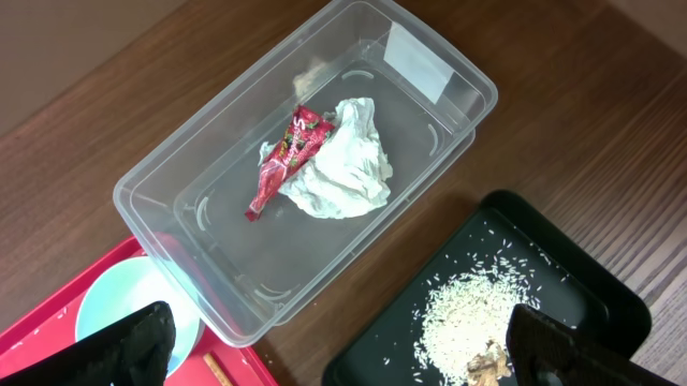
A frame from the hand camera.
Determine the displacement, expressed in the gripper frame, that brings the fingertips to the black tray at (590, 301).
261 mm right, then 183 mm down, then 211 mm forward
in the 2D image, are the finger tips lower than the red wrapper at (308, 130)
yes
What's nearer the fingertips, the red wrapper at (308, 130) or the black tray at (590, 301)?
the red wrapper
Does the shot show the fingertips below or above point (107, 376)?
above
